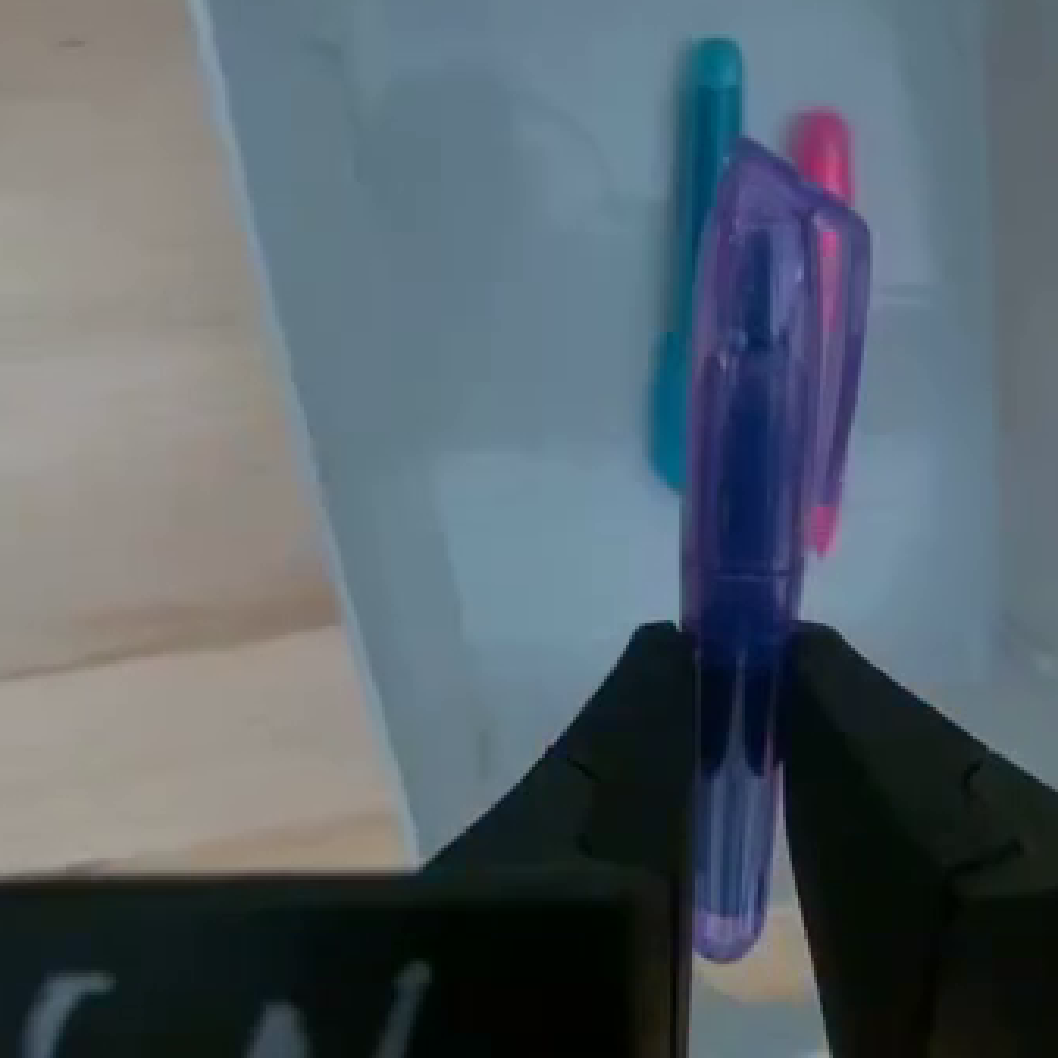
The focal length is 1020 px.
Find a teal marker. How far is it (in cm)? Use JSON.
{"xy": [715, 73], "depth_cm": 18.6}
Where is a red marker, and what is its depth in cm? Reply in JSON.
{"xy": [818, 145], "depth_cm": 19.4}
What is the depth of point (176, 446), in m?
0.194
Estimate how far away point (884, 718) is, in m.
0.081
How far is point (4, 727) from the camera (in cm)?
20.4
